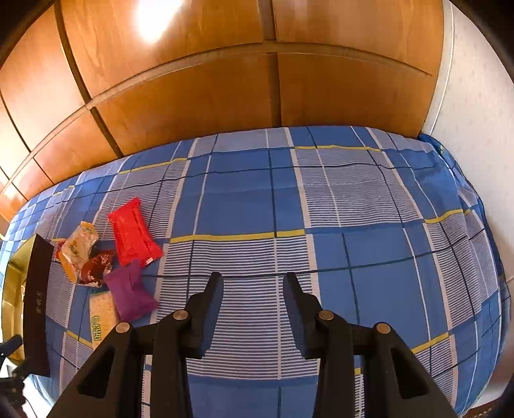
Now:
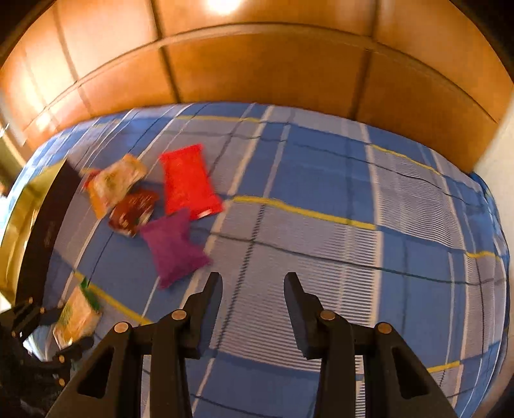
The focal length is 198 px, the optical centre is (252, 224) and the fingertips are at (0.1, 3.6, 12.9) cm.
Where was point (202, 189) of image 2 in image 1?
[143, 239]
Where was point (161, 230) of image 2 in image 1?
[120, 282]
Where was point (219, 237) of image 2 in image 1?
[164, 278]
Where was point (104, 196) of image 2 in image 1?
[72, 263]
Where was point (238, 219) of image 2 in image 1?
[175, 259]
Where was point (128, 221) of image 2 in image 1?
[94, 279]
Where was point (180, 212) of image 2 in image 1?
[131, 263]
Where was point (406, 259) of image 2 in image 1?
[347, 252]
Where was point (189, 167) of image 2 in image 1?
[130, 221]
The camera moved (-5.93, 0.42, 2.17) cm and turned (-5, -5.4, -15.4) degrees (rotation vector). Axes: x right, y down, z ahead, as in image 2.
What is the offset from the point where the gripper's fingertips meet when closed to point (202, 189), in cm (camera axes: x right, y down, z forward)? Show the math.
Same point in image 1: (143, 239)
Lens distortion: too large to triangulate
Depth by eye ≈ 21.5 cm
Right of the camera ≈ -5.6 cm
Down from the camera ≈ -3.9 cm
Offset = (right, down, depth) − fingertips = (-5.6, -3.9, 21.5) − (0.1, 3.6, 12.9) = (-5.7, -7.5, 8.6) cm
Would the fingertips close on that exact spot? no
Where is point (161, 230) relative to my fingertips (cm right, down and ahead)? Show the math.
Same point in image 1: (120, 282)
Lens distortion: too large to triangulate
Depth by eye ≈ 17.0 cm
Right of the camera ≈ -8.5 cm
Down from the camera ≈ 0.6 cm
Offset = (right, down, depth) − fingertips = (-8.5, 0.6, 17.0) − (0.1, 3.6, 12.9) = (-8.6, -3.0, 4.1) cm
Would the fingertips close on that exact spot? no
